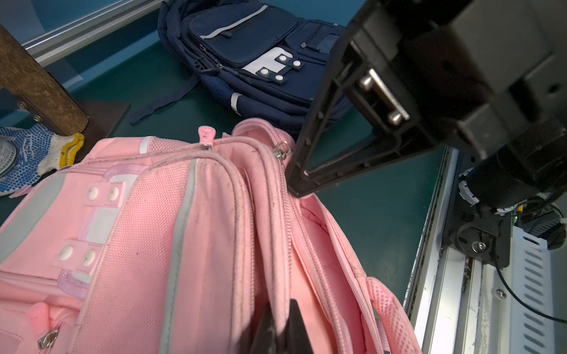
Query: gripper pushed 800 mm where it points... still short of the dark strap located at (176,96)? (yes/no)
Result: no
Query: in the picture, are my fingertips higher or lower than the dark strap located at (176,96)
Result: lower
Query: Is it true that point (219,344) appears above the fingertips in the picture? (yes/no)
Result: no
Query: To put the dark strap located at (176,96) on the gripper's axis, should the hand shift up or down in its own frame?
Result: up
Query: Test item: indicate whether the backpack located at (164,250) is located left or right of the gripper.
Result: left
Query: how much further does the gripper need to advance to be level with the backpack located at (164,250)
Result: around 3.5 cm
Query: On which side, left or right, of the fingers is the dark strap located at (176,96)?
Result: left
